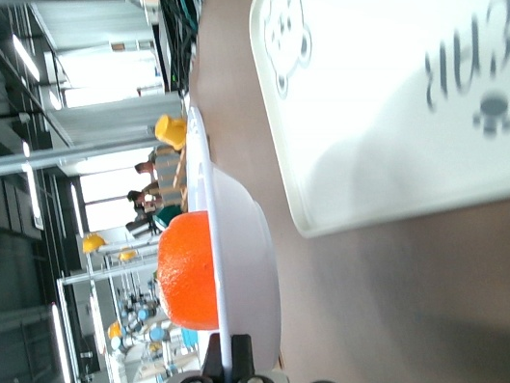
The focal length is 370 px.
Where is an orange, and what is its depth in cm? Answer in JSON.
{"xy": [188, 271], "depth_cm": 19.4}
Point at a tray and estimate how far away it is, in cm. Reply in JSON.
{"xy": [410, 90], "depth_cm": 22.4}
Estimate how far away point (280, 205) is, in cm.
51.3
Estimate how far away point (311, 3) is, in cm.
31.3
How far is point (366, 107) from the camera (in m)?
0.269
